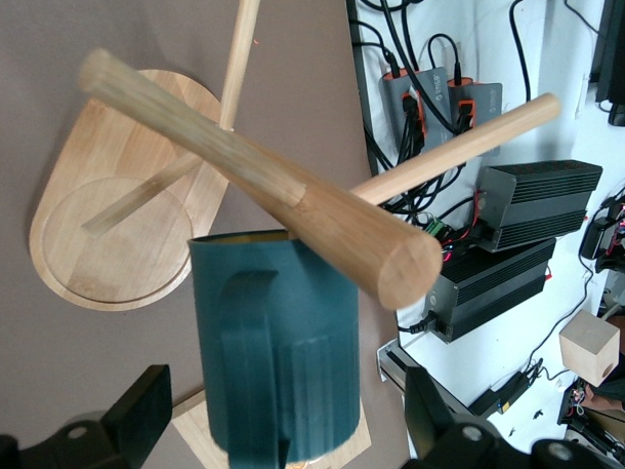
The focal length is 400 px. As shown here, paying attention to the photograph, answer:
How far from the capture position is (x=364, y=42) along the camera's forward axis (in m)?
0.406

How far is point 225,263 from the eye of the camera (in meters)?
0.155

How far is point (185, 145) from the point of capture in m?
0.106

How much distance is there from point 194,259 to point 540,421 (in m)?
1.436

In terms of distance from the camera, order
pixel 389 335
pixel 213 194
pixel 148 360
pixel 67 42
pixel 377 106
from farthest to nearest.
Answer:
pixel 389 335 → pixel 377 106 → pixel 148 360 → pixel 213 194 → pixel 67 42

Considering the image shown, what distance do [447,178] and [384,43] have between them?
21.5cm

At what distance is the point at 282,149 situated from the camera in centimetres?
40.2

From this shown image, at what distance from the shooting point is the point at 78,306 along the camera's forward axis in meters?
0.358

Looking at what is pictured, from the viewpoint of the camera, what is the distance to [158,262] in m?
0.370

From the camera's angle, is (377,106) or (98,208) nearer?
(98,208)

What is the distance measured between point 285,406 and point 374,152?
359 mm

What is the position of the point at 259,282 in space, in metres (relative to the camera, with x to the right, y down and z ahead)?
(-0.020, 0.018, 0.147)

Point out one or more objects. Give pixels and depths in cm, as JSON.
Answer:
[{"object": "cup", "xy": [279, 347], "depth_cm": 15.2}]

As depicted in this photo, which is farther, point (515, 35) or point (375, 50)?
point (515, 35)

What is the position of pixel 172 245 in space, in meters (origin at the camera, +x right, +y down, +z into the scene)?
(-0.131, 0.011, 0.371)

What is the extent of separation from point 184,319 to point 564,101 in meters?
0.650

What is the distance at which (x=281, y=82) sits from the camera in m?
0.375

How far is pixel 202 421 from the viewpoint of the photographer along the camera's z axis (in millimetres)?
469
